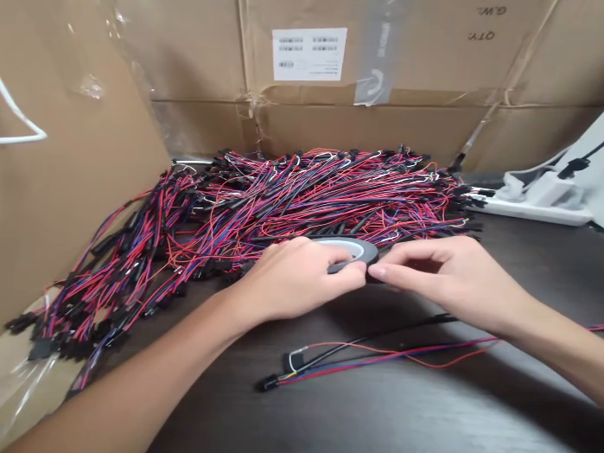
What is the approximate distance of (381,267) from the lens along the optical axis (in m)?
0.24

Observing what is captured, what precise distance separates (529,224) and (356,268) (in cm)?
34.7

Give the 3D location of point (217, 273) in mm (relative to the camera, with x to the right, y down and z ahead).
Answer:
(-96, 69, 311)

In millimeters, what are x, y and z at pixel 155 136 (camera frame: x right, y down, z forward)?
(-251, -203, 419)

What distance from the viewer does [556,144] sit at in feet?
1.51

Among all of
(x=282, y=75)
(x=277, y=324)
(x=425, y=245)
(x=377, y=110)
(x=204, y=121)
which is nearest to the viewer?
(x=425, y=245)

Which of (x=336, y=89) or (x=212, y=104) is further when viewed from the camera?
(x=212, y=104)

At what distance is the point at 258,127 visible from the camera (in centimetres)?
45.7

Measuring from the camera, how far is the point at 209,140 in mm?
497

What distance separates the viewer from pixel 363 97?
1.267 ft

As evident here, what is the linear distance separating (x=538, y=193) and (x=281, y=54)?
44.8 cm

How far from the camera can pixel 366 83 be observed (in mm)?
369

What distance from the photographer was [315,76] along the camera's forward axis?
363mm

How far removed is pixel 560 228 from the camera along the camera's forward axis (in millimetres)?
427

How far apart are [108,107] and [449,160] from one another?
0.55 metres

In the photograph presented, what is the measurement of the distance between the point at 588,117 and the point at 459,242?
44.0cm

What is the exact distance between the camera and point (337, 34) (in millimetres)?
316

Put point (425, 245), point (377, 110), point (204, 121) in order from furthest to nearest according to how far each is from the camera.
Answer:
point (204, 121)
point (377, 110)
point (425, 245)

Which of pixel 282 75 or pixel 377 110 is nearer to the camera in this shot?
pixel 282 75

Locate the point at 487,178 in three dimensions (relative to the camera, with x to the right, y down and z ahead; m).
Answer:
(0.337, -0.120, 0.518)

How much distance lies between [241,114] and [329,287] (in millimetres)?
406

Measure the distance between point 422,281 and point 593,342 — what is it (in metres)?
0.10

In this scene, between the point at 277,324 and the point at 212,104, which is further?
the point at 212,104
